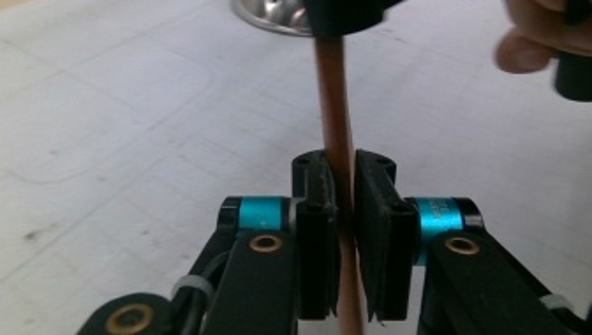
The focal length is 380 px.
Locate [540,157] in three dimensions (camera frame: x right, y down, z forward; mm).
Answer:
(154, -6, 238)

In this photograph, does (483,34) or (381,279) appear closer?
(381,279)

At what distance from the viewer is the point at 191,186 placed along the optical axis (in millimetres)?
208

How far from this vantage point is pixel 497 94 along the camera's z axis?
0.941 feet

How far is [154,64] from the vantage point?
292 millimetres

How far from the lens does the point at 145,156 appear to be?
0.223 meters

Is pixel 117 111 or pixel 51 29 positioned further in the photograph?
pixel 51 29

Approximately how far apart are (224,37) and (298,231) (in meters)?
0.284

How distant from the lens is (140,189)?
205 mm

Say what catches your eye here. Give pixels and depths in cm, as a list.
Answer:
- thin strip (335,131): 9.8 cm

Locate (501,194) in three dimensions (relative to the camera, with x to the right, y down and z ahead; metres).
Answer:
(0.116, 0.015, 0.214)

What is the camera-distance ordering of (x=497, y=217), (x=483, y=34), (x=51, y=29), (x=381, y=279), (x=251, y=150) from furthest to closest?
(x=483, y=34)
(x=51, y=29)
(x=251, y=150)
(x=497, y=217)
(x=381, y=279)

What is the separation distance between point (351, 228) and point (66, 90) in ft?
0.805

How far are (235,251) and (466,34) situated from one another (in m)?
0.364

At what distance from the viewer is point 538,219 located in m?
0.203

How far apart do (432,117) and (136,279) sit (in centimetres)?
20.6

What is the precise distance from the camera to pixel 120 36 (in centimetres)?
32.0

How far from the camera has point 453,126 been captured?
256 millimetres
